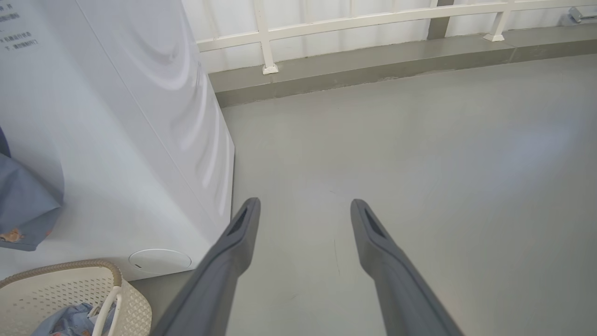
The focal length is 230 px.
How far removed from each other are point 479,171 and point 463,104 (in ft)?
1.161

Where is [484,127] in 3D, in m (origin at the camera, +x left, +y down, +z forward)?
(-0.580, -0.130, 0.701)

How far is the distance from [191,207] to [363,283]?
13.22 inches

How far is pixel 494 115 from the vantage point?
742 millimetres

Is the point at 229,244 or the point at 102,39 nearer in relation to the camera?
the point at 229,244

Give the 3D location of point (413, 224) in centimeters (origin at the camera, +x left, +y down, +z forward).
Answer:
(-24.8, 12.1, 49.8)

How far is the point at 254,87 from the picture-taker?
37.07 inches

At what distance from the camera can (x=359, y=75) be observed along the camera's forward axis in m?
0.978

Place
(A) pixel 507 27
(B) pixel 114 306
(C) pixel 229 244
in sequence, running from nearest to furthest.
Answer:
(C) pixel 229 244
(B) pixel 114 306
(A) pixel 507 27

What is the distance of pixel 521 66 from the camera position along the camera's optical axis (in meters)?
0.958

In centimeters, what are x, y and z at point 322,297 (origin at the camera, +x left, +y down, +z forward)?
(-4.2, 23.6, 41.5)

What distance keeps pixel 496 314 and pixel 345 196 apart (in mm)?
346

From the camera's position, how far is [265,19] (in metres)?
0.852

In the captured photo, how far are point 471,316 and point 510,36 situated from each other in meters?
1.384

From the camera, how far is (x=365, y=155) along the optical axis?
0.677 meters

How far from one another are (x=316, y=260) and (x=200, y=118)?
0.381m

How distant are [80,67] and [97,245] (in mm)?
305

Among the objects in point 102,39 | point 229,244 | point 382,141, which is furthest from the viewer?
point 382,141

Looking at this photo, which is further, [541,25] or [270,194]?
[541,25]

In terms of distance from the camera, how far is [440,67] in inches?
39.48

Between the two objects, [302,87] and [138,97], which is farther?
[302,87]

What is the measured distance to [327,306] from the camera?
1.322 ft

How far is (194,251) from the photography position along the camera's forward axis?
1.384ft
